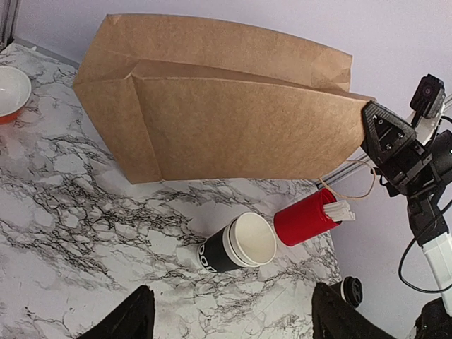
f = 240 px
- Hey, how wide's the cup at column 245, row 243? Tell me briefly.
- The width of the cup at column 245, row 243 is 7.5 cm.
